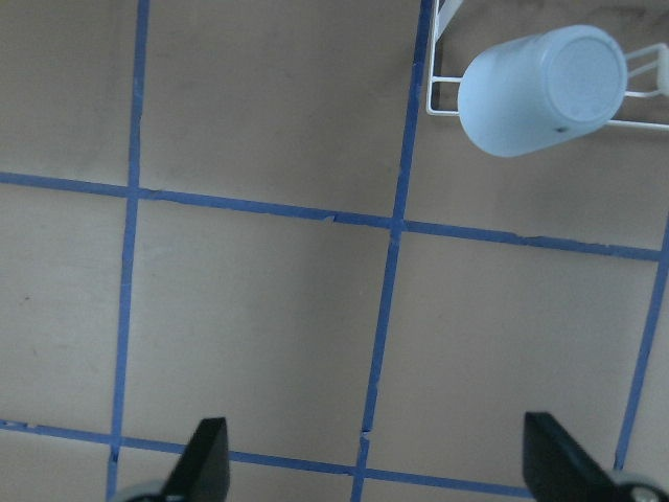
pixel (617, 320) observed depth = 43.8cm
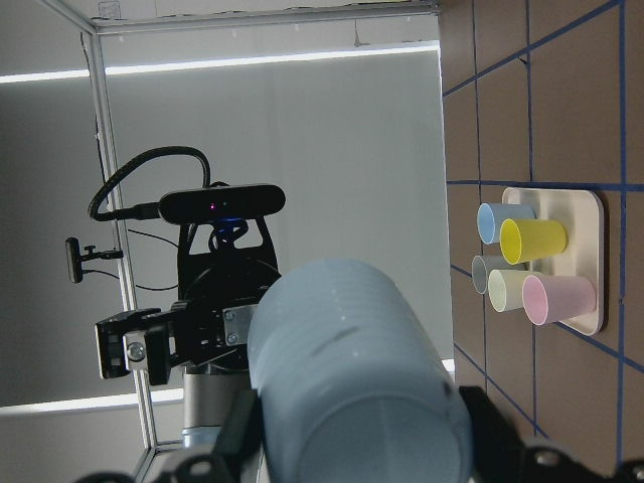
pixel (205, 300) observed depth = 27.7cm
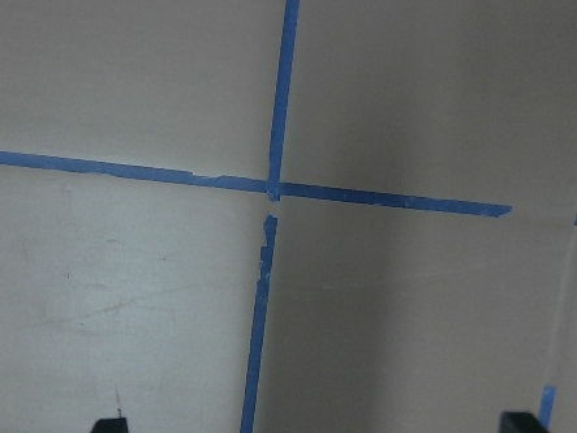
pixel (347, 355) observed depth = 49.0cm
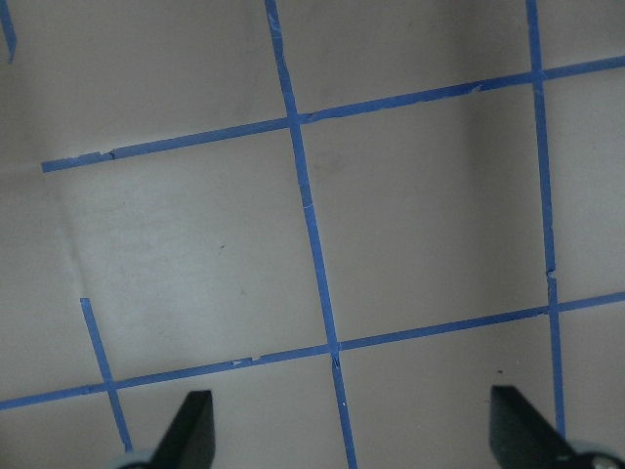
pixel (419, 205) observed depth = 46.0cm
